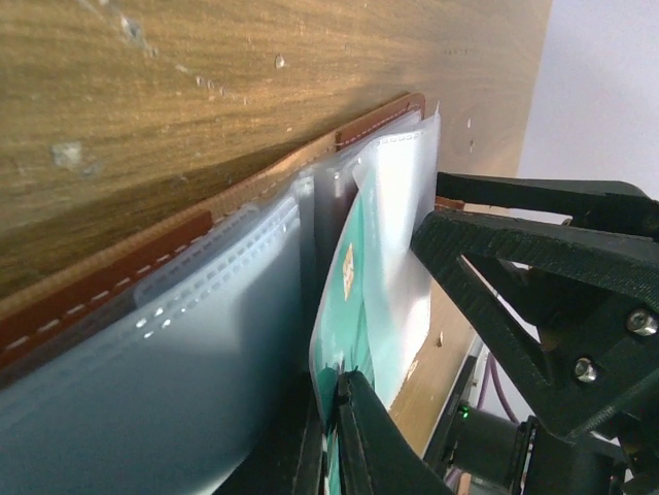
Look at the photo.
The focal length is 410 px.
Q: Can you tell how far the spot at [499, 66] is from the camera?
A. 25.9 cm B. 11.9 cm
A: A
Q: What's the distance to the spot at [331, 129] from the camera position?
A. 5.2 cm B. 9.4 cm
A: B
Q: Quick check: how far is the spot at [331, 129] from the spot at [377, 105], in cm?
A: 2.6 cm
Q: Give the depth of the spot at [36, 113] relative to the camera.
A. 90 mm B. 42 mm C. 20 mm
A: B
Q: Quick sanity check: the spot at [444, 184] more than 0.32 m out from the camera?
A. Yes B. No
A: B
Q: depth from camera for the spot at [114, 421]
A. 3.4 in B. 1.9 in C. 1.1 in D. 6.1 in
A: B
